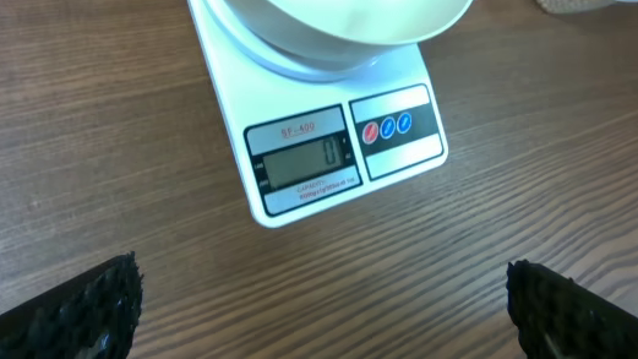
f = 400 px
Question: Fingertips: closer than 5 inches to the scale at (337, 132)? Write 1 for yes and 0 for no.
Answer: 0

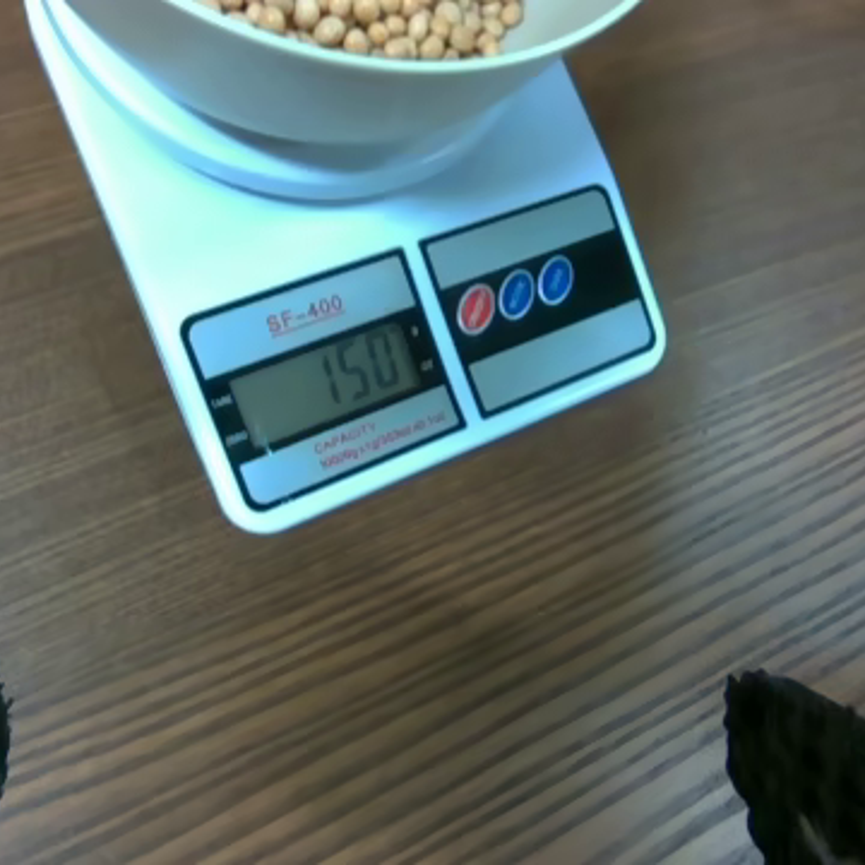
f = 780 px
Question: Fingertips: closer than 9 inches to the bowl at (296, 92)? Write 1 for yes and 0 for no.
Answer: 1

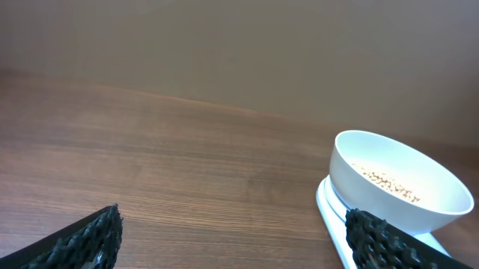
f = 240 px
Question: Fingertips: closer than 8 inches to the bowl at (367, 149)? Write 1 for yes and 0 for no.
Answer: 0

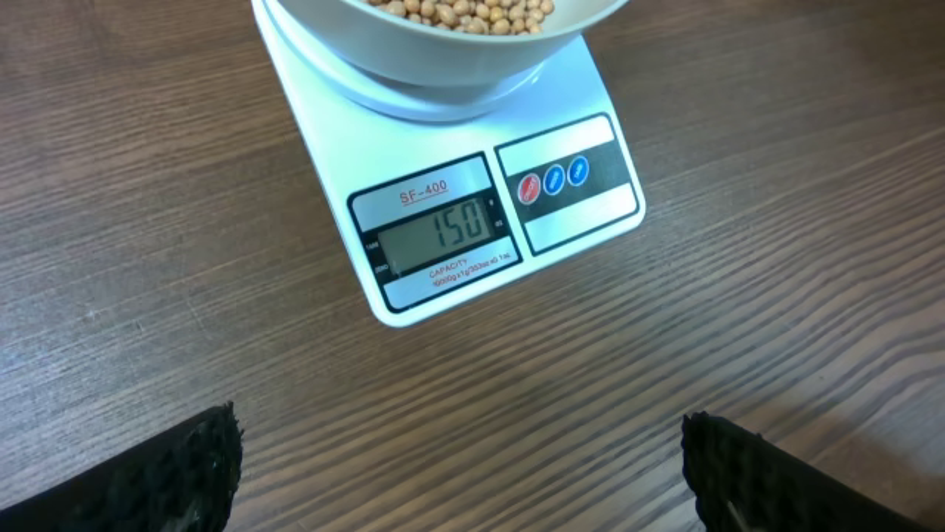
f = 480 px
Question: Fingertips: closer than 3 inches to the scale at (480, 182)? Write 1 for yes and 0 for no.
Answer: 0

